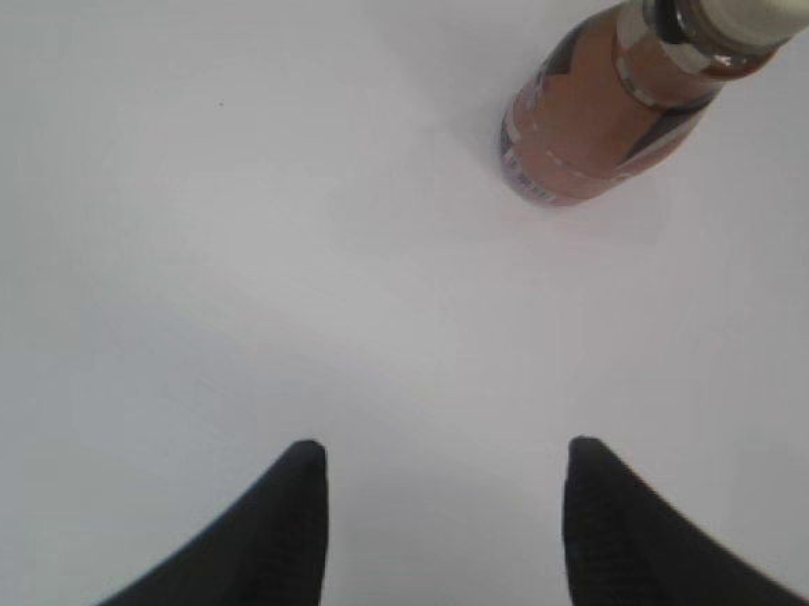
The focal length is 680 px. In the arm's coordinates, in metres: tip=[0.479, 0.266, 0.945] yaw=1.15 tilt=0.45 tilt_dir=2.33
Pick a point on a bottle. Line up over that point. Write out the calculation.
Bottle: pixel (625, 86)
Spot straight below the gripper: (368, 401)
Error right in the picture ≈ 0.068 m
Error up in the picture ≈ 0.103 m
Picture right, in the arm's axes = (cos(yaw), sin(yaw)) = (cos(1.15), sin(1.15)) = (0.408, 0.913)
Picture up, in the arm's axes = (-sin(yaw), cos(yaw)) = (-0.913, 0.408)
Move = error right · picture right + error up · picture up = 0.068 · (0.408, 0.913) + 0.103 · (-0.913, 0.408) = (-0.066, 0.104) m
New position = tip + move = (0.479, 0.266) + (-0.066, 0.104) = (0.413, 0.370) m
Length of the move = √((-0.066)² + 0.104²) = 0.123 m
Lined up to begin with (within 0.02 m)? 0.123 ≥ 0.02, so no
